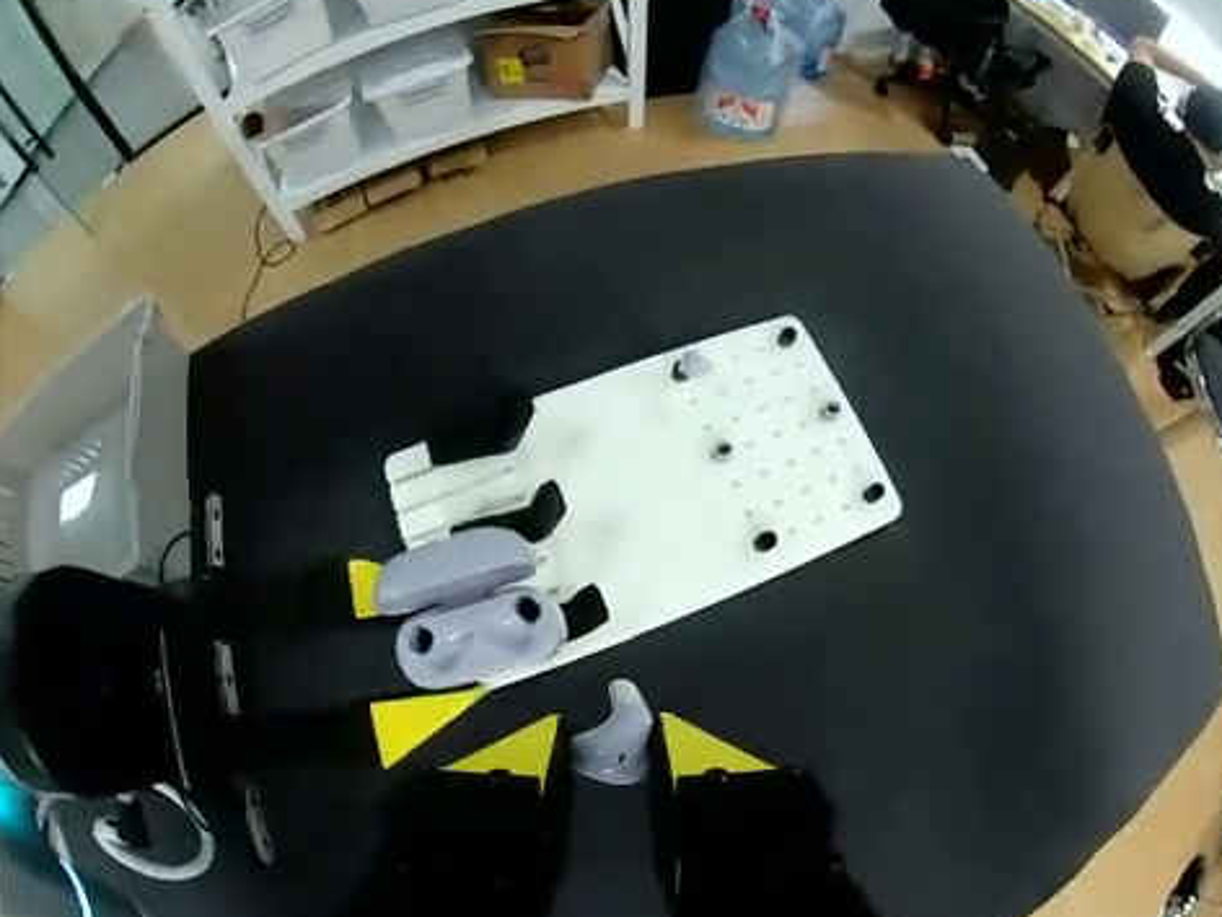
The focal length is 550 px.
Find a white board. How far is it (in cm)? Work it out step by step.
Position in the image: (664, 527)
Endpoints: (597, 380), (687, 612)
Span in pixels = √((687 - 597)² + (612 - 380)²) = 249 px
Real span ≈ 15.4 cm
Depth = focal length × real span / span in pixels = 550 × 15.4 / 249 = 34.0 cm
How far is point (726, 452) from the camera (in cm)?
32.3
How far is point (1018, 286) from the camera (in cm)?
38.3
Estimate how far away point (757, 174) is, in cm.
40.5
